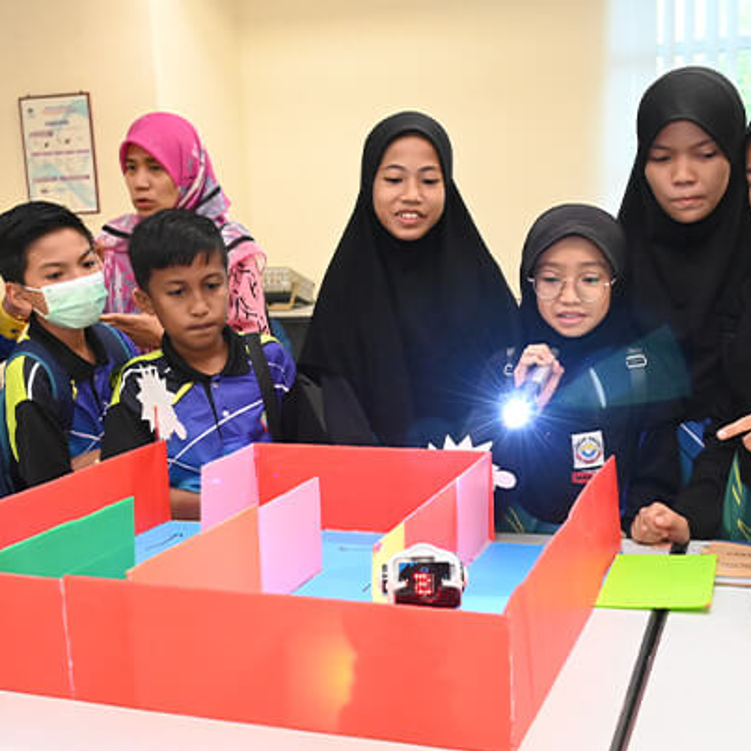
Q: longest dimension the eyeglasses at column 580, row 286
Measure in cm. Digits only.
A: 13
Q: How far do you reckon the girl wearing eyeglasses at column 574, row 379 is from the blue face mask at column 75, row 300? Measure in cm. Digits only.
A: 89
Q: What's the camera's distance to the eyeglasses at column 580, row 286? Measure in cm. Digits only.
A: 231
Q: What's the camera depth reading for the blue face mask at column 75, row 300? Measure in cm. Digits only.
A: 253
